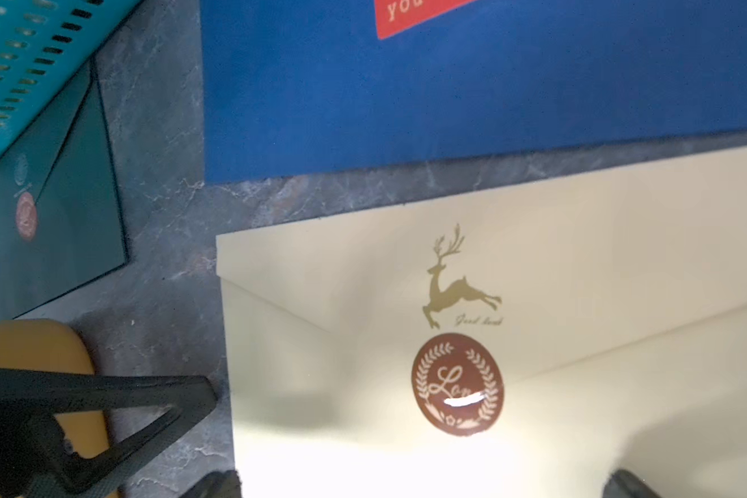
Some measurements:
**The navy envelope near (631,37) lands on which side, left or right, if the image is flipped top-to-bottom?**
Right.

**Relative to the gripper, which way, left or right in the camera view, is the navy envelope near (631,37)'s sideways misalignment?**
Right.

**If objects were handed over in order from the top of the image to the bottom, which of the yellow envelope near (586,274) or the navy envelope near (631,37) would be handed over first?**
The navy envelope.

